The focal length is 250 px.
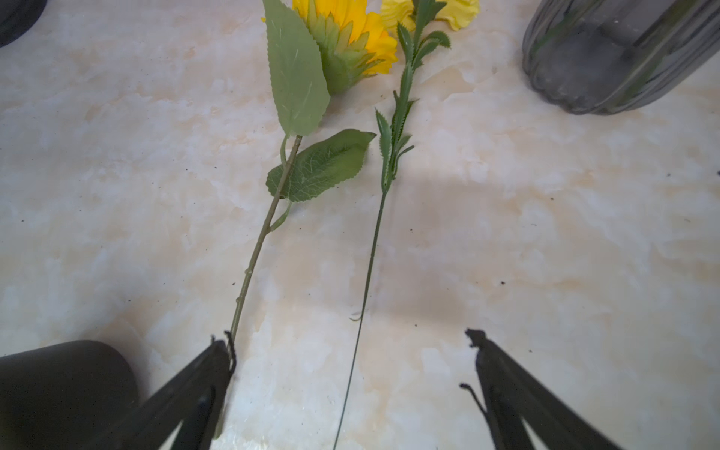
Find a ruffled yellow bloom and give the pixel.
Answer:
[459, 11]

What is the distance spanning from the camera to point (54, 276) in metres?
0.210

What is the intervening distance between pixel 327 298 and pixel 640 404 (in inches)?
7.81

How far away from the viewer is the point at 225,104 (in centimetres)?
23.5

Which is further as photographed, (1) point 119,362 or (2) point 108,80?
(2) point 108,80

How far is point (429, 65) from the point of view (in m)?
0.222

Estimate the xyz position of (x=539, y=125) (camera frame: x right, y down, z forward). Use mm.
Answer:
(148, -66, 198)

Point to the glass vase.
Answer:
(624, 50)

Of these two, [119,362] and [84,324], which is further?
[84,324]

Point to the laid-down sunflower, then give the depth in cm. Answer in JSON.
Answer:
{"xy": [362, 35], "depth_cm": 17.5}

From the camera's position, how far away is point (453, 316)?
17.1 cm

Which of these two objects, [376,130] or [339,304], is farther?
[376,130]

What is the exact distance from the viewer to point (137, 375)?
0.183 m

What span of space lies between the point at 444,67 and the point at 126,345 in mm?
330

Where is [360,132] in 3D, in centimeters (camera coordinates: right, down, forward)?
(0.7, -6.5, 21.1)

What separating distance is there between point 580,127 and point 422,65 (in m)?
0.133

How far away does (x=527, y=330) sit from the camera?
0.165 meters

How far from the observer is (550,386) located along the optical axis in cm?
15.6

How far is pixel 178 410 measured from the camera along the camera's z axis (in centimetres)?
7.1

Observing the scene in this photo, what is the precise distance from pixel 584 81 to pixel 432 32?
124mm
